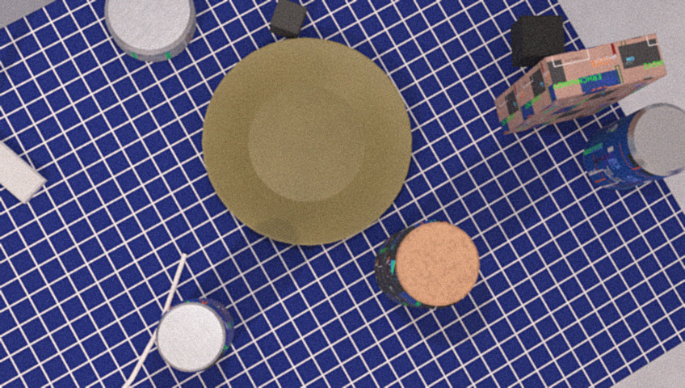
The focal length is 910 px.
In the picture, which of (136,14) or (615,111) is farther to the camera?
(615,111)

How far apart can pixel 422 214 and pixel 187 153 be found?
0.785ft

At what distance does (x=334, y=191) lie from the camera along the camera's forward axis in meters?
0.891

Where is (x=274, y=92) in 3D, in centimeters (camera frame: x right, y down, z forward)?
(-6.7, -10.0, 89.5)

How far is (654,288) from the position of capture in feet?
2.989

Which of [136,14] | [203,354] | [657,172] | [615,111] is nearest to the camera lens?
[203,354]

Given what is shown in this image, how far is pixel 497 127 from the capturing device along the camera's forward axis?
916mm

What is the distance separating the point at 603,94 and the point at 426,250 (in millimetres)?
209

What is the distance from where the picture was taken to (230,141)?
2.889ft

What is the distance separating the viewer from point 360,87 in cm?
89.6

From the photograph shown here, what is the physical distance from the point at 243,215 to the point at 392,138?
0.164 metres

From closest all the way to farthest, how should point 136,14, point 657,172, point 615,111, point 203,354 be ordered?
point 203,354, point 657,172, point 136,14, point 615,111

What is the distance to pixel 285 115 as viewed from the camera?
0.895 m

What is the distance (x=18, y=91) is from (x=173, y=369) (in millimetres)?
308

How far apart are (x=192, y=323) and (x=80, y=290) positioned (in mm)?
189

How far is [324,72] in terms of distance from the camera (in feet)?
2.942

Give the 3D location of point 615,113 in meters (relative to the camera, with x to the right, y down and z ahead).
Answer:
(0.280, -0.082, 0.927)

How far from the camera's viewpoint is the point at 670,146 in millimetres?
801

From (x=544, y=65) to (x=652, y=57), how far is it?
9.0 cm

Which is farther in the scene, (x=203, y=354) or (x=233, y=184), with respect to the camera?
(x=233, y=184)

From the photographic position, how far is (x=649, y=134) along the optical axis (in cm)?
80.0

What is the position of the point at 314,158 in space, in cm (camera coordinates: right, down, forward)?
(-2.7, -3.5, 89.3)

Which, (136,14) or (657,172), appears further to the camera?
(136,14)
